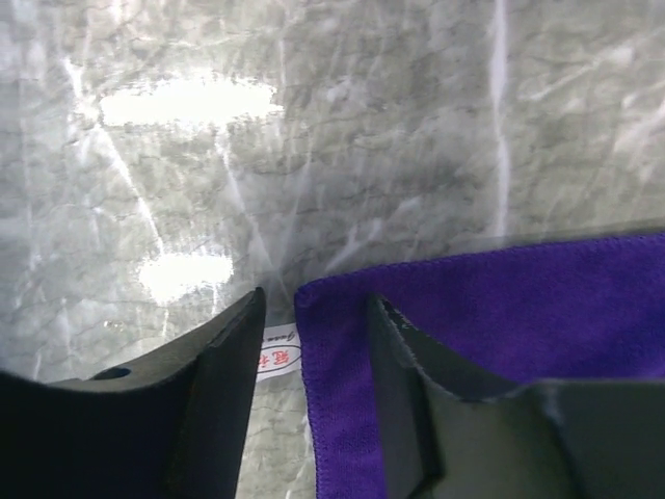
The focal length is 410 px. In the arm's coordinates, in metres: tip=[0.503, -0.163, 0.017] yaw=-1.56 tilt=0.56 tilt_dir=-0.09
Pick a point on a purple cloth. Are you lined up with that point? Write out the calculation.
Purple cloth: pixel (555, 309)
Where the gripper would land: (314, 298)
Error right in the picture ≈ 0.093 m
Error up in the picture ≈ -0.005 m
Picture right, in the arm's axes = (cos(yaw), sin(yaw)) = (cos(-1.56), sin(-1.56)) = (0.011, -1.000)
Picture up, in the arm's axes = (-sin(yaw), cos(yaw)) = (1.000, 0.011)
Move = error right × picture right + error up × picture up = 0.093 × (0.011, -1.000) + (-0.005) × (1.000, 0.011) = (-0.004, -0.093) m
New position = tip + move = (0.503, -0.163) + (-0.004, -0.093) = (0.499, -0.256) m
Length of the move = √((-0.004)² + (-0.093)²) = 0.093 m
Lined up (within 0.02 m)? 0.093 ≥ 0.02, so no
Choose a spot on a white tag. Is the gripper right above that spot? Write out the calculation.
White tag: pixel (281, 348)
Where the gripper would land: (314, 298)
Error right in the picture ≈ -0.013 m
Error up in the picture ≈ -0.023 m
Picture right, in the arm's axes = (cos(yaw), sin(yaw)) = (cos(-1.56), sin(-1.56)) = (0.011, -1.000)
Picture up, in the arm's axes = (-sin(yaw), cos(yaw)) = (1.000, 0.011)
Move = error right × picture right + error up × picture up = -0.013 × (0.011, -1.000) + (-0.023) × (1.000, 0.011) = (-0.023, 0.013) m
New position = tip + move = (0.503, -0.163) + (-0.023, 0.013) = (0.480, -0.150) m
Length of the move = √((-0.023)² + 0.013²) = 0.026 m
Lined up (within 0.02 m)? 0.026 ≥ 0.02, so no
